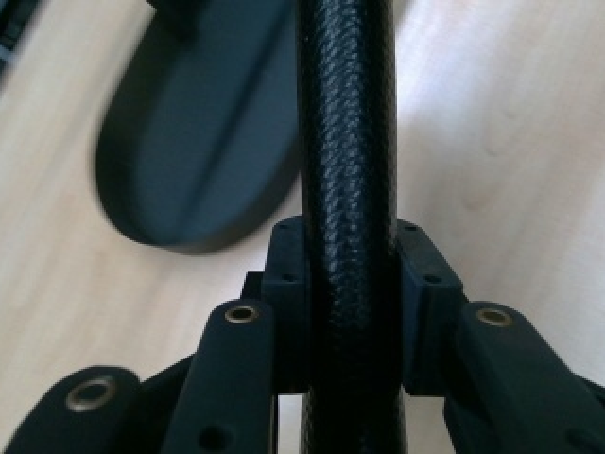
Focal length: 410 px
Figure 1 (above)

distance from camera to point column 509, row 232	193 mm
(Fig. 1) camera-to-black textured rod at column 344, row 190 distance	88 mm
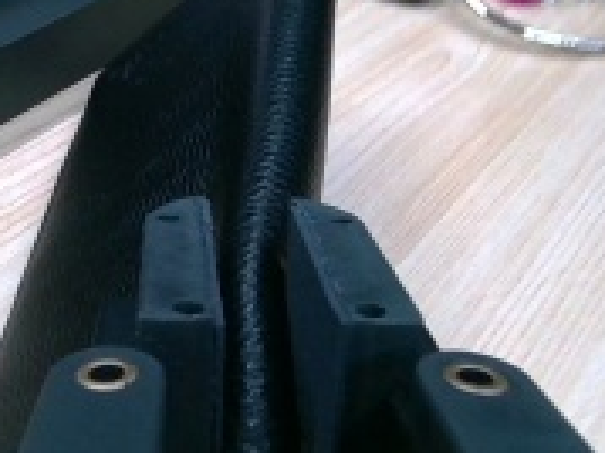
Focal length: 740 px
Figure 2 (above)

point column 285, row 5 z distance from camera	183 mm
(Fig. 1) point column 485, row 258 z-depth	194 mm
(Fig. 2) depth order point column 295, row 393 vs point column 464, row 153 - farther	Point column 464, row 153
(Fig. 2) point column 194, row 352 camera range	78 mm
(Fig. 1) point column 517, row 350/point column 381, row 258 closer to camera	Point column 517, row 350
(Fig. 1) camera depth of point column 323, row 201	89 mm
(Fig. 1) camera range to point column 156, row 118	304 mm
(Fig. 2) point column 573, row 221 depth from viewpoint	239 mm
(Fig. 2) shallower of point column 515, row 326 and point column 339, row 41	Point column 515, row 326
